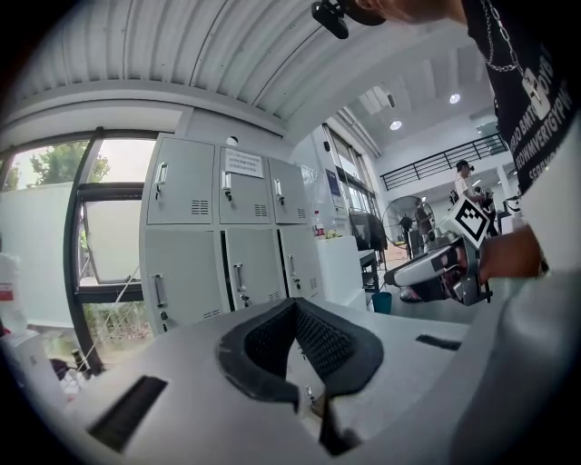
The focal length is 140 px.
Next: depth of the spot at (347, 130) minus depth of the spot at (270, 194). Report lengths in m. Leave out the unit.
3.10

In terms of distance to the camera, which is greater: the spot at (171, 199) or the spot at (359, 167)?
spot at (359, 167)

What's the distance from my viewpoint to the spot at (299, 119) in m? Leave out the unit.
1.41

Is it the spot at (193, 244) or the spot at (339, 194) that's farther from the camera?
spot at (339, 194)

